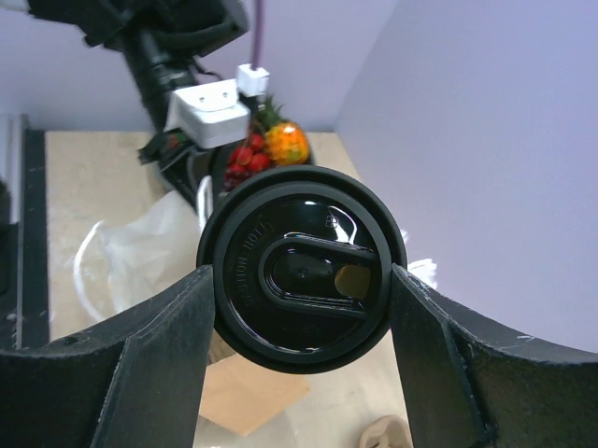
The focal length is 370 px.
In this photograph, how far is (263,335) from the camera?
14.8 cm

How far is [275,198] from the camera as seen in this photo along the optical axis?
14.7 centimetres

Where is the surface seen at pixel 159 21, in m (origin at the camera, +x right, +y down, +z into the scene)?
(-0.127, -0.181, 0.314)

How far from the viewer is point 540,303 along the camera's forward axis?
1.987 feet

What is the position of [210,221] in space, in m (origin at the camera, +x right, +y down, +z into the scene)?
(-0.039, -0.003, 0.150)

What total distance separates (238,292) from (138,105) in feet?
2.650

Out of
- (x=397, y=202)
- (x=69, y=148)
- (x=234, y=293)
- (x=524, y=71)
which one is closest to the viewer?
(x=234, y=293)

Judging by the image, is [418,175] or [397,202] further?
[397,202]

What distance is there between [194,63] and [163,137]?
0.275ft

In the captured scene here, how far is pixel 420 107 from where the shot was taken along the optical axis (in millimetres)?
792

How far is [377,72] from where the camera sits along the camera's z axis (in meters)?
0.898

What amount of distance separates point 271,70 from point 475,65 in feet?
1.440

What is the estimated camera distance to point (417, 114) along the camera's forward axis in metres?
0.799

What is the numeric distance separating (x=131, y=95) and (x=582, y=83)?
0.822 metres

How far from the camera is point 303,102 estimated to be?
968mm

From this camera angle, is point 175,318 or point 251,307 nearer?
point 175,318

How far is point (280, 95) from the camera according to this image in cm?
92.4
